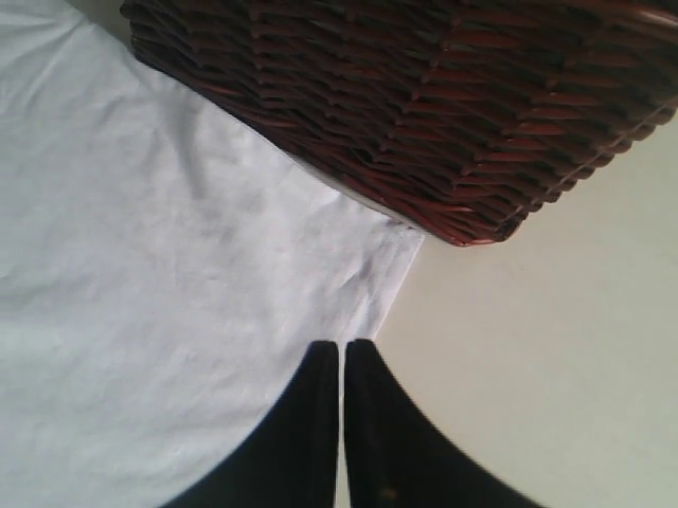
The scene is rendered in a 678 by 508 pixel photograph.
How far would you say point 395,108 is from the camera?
257 mm

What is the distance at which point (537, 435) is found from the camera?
319 millimetres

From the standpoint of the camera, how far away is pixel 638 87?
0.188m

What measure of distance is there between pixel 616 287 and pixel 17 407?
0.374 metres

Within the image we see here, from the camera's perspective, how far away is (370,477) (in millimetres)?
68

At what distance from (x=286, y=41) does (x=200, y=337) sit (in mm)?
173

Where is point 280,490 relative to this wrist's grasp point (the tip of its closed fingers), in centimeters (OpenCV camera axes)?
(-0.6, -0.1, -5.7)

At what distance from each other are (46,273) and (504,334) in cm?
28.2

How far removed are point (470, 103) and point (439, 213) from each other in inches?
4.24

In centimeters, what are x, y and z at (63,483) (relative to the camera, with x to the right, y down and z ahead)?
(-14.3, 13.0, 27.5)

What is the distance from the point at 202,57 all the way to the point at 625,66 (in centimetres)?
21.6

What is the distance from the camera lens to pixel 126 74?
1.175ft

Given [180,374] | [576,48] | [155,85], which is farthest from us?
[155,85]

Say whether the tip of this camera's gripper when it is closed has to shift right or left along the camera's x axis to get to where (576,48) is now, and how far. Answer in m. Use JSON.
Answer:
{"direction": "right", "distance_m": 0.083}

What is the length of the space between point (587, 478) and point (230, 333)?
230 millimetres

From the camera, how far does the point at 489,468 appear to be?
30.9 cm

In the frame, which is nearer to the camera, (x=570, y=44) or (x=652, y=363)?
(x=570, y=44)

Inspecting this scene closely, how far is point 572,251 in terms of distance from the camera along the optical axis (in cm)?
36.4

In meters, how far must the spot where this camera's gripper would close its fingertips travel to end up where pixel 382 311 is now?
0.213

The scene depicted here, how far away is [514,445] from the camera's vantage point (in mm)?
316

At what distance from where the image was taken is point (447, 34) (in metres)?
0.199

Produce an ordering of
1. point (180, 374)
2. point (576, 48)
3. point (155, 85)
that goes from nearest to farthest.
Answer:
1. point (576, 48)
2. point (180, 374)
3. point (155, 85)

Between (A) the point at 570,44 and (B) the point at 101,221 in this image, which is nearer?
(A) the point at 570,44

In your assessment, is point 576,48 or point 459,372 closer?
point 576,48

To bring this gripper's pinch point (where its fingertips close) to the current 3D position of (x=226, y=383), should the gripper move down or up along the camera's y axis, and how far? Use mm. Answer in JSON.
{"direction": "down", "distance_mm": 54}

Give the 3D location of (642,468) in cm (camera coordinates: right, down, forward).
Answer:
(18.7, 14.3, 32.2)

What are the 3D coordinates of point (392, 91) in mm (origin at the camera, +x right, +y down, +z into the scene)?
(26, -67, 246)
